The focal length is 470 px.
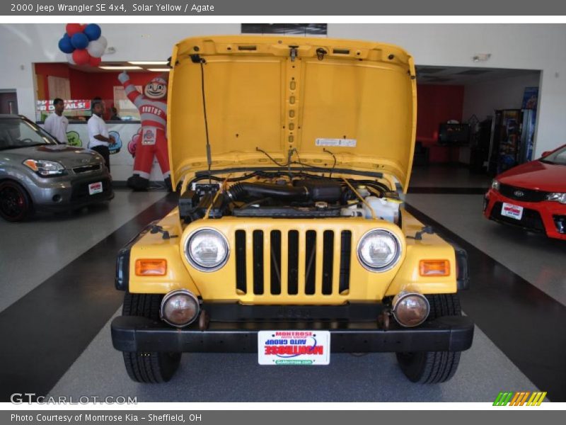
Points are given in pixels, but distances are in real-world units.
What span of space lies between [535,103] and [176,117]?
11.8m

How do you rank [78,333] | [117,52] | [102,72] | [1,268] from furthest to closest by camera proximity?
[102,72], [117,52], [1,268], [78,333]

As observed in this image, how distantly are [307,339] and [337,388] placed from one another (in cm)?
73

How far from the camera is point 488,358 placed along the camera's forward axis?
10.4 ft

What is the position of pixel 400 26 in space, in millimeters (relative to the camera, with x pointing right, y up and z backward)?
(2580, 4067, -10359)

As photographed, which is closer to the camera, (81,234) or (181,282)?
(181,282)

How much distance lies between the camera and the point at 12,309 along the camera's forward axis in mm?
3922

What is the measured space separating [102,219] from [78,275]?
274cm

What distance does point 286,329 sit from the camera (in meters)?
2.28

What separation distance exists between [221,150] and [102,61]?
788cm

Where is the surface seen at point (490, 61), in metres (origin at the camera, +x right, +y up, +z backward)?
(4.77, 3.45, -10.86)

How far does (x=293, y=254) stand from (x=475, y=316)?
216 cm

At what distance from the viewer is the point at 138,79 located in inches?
500

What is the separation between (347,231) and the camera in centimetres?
243

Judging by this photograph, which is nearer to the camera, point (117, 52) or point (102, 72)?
point (117, 52)

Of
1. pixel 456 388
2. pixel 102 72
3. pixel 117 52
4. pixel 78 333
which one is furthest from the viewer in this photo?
pixel 102 72

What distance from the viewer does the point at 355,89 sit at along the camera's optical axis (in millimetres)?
3666

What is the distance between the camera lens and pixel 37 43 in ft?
33.4

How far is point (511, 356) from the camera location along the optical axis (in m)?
3.19

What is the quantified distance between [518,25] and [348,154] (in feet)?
30.7

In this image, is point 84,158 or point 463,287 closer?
point 463,287

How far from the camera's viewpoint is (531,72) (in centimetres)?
1241

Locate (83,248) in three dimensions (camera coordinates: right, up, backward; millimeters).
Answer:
(-2394, -438, -5688)
